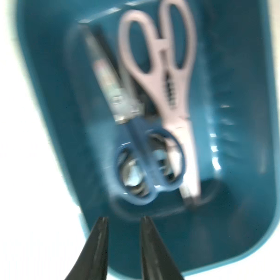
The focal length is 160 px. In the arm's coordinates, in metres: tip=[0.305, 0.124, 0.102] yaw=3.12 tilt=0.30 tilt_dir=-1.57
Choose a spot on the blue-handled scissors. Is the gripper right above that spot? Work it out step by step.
Blue-handled scissors: pixel (148, 167)
Where the gripper would land: (120, 177)
Offset right in the picture ~ 0.027 m
Offset up in the picture ~ 0.014 m
Picture right, in the arm's axes = (cos(yaw), sin(yaw)) = (cos(3.12), sin(3.12)) = (-1.000, 0.022)
Picture up, in the arm's axes = (-sin(yaw), cos(yaw)) = (-0.022, -1.000)
Move = offset right * picture right + offset up * picture up = 0.027 * (-1.000, 0.022) + 0.014 * (-0.022, -1.000) = (-0.027, -0.013) m
Target = tip + move = (0.305, 0.124) + (-0.027, -0.013) = (0.278, 0.111) m
Length of the move = sqrt((-0.027)**2 + (-0.013)**2) = 0.030 m
Lined up (within 0.02 m)? 0.030 >= 0.02, so no
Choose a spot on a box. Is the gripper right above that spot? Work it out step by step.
Box: pixel (253, 169)
Where the gripper would land: (120, 177)
Offset right in the picture ~ 0.121 m
Offset up in the picture ~ 0.016 m
Picture right, in the arm's axes = (cos(yaw), sin(yaw)) = (cos(3.12), sin(3.12)) = (-1.000, 0.022)
Picture up, in the arm's axes = (-sin(yaw), cos(yaw)) = (-0.022, -1.000)
Move = offset right * picture right + offset up * picture up = 0.121 * (-1.000, 0.022) + 0.016 * (-0.022, -1.000) = (-0.121, -0.013) m
Target = tip + move = (0.305, 0.124) + (-0.121, -0.013) = (0.184, 0.111) m
Length of the move = sqrt((-0.121)**2 + (-0.013)**2) = 0.122 m
Lined up (within 0.02 m)? 0.122 >= 0.02, so no
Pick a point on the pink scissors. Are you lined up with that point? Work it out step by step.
Pink scissors: pixel (164, 97)
Where the gripper would land: (120, 177)
Offset right in the picture ~ 0.041 m
Offset up in the picture ~ 0.077 m
Picture right, in the arm's axes = (cos(yaw), sin(yaw)) = (cos(3.12), sin(3.12)) = (-1.000, 0.022)
Picture up, in the arm's axes = (-sin(yaw), cos(yaw)) = (-0.022, -1.000)
Move = offset right * picture right + offset up * picture up = 0.041 * (-1.000, 0.022) + 0.077 * (-0.022, -1.000) = (-0.043, -0.076) m
Target = tip + move = (0.305, 0.124) + (-0.043, -0.076) = (0.262, 0.048) m
Length of the move = sqrt((-0.043)**2 + (-0.076)**2) = 0.087 m
Lined up (within 0.02 m)? 0.087 >= 0.02, so no
